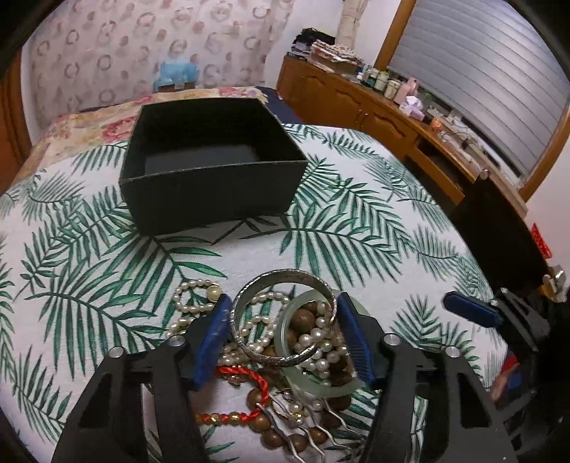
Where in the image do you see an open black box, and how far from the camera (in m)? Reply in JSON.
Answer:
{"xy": [210, 167], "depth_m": 0.117}

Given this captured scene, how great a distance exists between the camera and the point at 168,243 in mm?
147

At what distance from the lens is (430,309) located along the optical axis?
0.575ft

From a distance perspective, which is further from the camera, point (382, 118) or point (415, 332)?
point (382, 118)

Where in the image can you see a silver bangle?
(285, 317)

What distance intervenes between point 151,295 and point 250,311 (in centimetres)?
6.8

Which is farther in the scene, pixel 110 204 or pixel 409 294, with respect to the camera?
pixel 409 294

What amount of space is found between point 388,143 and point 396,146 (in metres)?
0.054

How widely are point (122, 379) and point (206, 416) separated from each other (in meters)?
0.064

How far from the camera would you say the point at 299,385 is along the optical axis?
0.100 meters

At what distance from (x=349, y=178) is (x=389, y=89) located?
153.7 centimetres

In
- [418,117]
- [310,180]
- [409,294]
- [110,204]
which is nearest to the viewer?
[110,204]

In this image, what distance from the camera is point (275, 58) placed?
5.037 feet

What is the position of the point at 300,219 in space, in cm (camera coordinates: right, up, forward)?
(1.4, 2.0, 19.4)

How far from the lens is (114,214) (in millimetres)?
145

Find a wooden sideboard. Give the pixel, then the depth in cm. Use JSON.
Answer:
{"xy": [373, 110], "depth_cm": 109.2}

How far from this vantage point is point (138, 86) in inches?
45.47

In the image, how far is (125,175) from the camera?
0.348 ft

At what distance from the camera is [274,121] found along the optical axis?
0.587 ft

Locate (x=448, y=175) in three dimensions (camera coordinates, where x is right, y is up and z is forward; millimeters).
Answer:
(861, 351, 876)

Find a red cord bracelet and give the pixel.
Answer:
[246,377]

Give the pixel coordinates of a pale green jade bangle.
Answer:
[313, 380]
